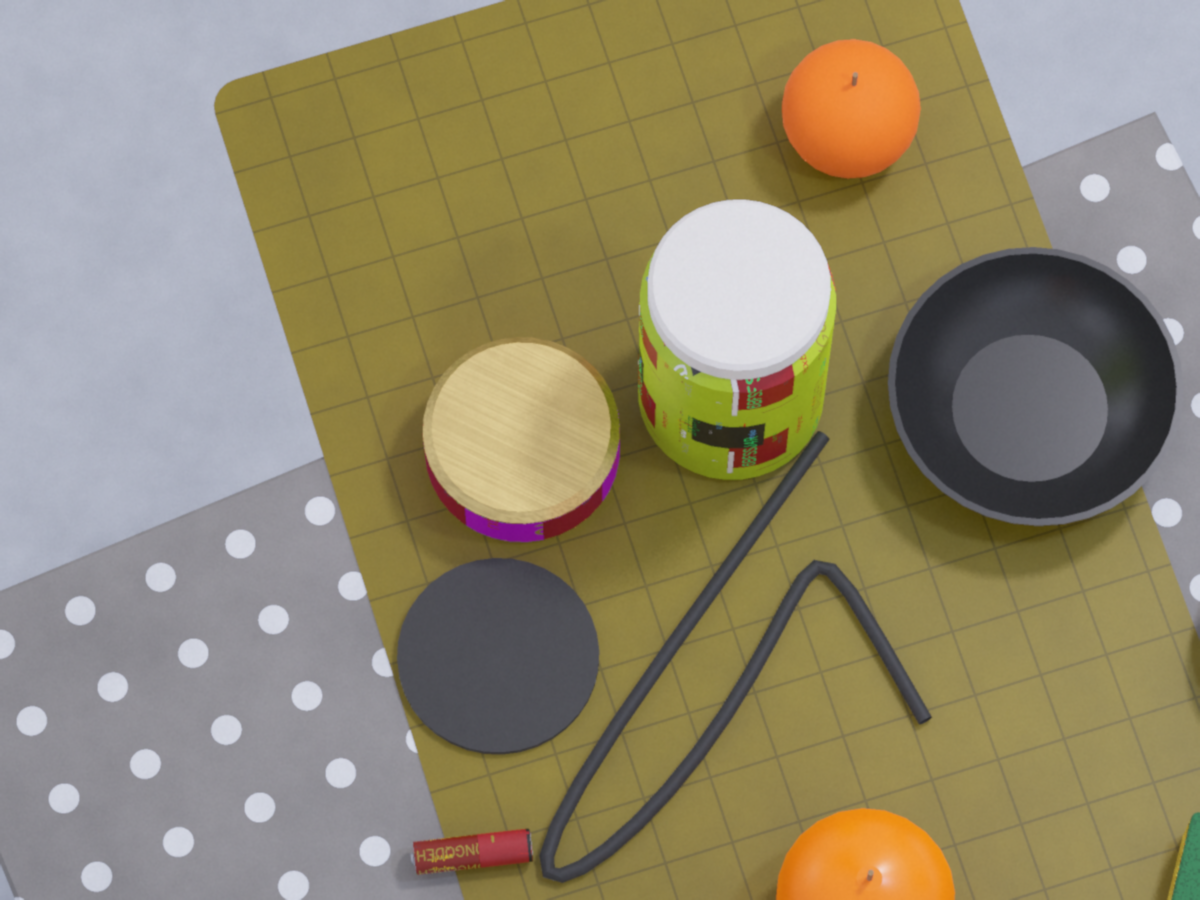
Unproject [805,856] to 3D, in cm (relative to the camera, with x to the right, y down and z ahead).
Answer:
(8.5, 16.8, 196.1)

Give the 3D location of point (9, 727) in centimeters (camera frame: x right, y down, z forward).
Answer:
(-25.3, 11.9, 203.9)

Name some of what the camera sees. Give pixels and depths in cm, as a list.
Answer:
- jar [735, 339]: 194.6 cm
- battery [472, 851]: 200.6 cm

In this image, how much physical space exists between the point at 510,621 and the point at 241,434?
2.504 ft

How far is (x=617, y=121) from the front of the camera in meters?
2.129

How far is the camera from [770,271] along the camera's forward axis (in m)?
1.956

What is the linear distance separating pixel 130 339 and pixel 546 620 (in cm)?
81.2

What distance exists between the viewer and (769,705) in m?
2.041

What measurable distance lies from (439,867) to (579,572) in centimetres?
14.7

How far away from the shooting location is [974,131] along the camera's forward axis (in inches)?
83.74

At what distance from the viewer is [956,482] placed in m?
2.053

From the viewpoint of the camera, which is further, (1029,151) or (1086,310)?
(1029,151)

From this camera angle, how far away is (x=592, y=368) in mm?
2057

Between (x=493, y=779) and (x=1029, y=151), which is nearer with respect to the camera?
(x=493, y=779)

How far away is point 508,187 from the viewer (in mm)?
2118

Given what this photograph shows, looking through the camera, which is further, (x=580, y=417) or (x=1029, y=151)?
(x=1029, y=151)

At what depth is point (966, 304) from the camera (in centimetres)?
208.1

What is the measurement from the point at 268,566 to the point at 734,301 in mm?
254
